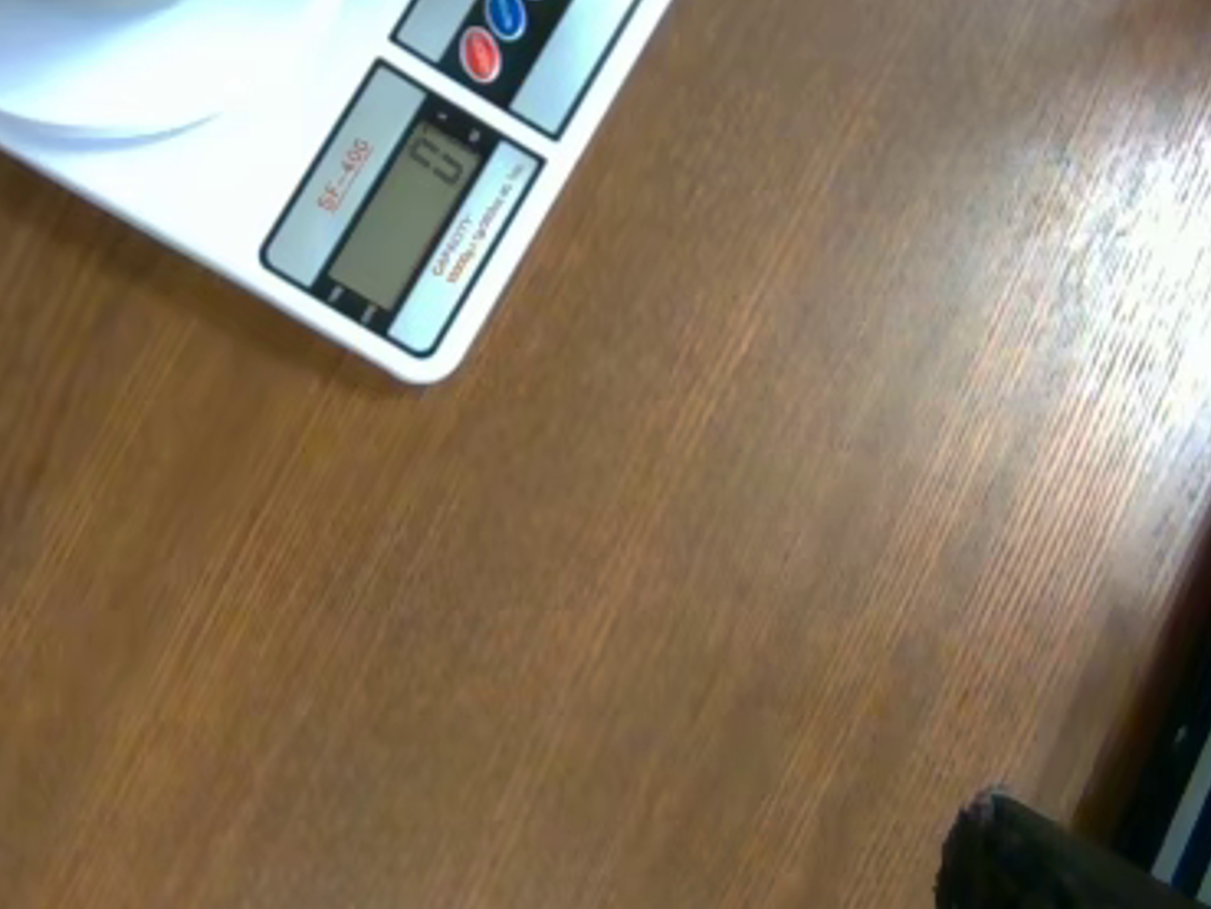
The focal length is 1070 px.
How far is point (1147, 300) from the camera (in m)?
0.315
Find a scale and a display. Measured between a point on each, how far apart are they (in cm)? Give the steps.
Scale: at (323, 119), depth ≈ 29.6 cm
Display: at (434, 169), depth ≈ 29.9 cm
Gap across the image ≈ 3.4 cm
Depth gap = 29.9 - 29.6 = 0.3 cm
Distance = sqrt(gap across the image^2 + depth gap^2) = sqrt(3.4^2 + 0.3^2) = 3.4 cm
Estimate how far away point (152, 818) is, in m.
0.300
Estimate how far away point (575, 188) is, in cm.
31.7
